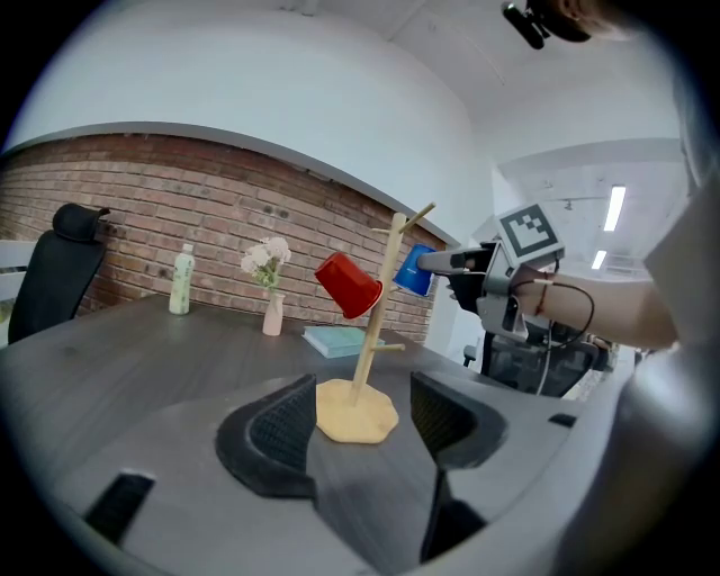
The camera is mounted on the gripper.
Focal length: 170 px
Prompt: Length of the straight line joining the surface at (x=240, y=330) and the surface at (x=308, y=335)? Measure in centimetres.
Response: approx. 21.6 cm

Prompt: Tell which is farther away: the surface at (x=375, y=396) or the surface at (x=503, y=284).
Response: the surface at (x=375, y=396)

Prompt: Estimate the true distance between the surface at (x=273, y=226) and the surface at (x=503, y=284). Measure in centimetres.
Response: approx. 77.5 cm

